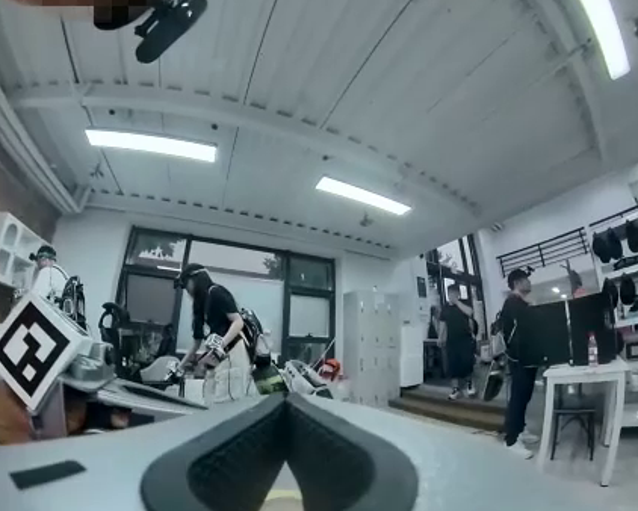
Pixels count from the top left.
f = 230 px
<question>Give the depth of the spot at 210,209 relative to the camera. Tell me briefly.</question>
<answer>Seen from the camera, the spot at 210,209 lies at a depth of 3249 millimetres.</answer>
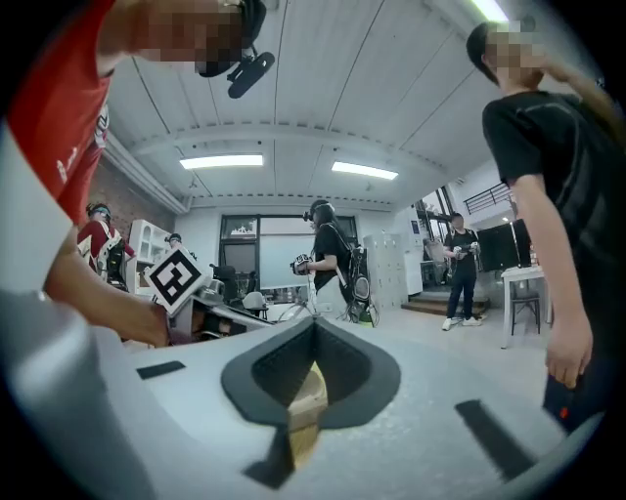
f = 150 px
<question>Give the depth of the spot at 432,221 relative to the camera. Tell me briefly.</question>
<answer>Seen from the camera, the spot at 432,221 lies at a depth of 4570 millimetres.</answer>
